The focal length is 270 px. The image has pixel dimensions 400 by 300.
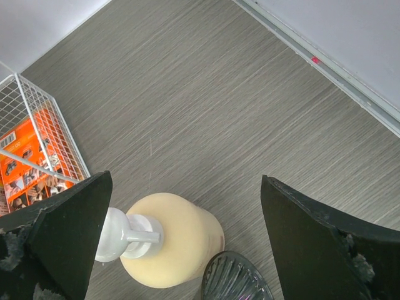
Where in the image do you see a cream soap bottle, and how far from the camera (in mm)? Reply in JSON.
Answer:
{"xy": [173, 247], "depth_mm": 201}

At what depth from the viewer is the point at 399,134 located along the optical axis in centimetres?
29.7

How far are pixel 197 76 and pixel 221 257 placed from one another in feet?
0.836

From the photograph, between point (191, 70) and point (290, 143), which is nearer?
point (290, 143)

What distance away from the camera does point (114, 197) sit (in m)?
0.369

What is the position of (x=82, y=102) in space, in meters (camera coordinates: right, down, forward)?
(-0.197, -0.080, 0.442)

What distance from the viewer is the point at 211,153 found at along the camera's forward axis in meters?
0.353

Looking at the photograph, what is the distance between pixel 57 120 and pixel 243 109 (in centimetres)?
29.0

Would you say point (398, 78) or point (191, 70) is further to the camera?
point (191, 70)

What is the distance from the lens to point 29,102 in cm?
37.9

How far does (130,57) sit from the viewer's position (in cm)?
44.6

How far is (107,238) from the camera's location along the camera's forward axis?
0.147 m

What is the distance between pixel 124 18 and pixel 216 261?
440 mm

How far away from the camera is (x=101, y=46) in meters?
0.474

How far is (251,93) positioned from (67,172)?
0.893 ft

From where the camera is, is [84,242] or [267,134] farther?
[267,134]

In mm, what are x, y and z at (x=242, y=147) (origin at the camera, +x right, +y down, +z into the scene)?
(53, -4, 345)

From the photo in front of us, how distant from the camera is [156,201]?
0.731 ft
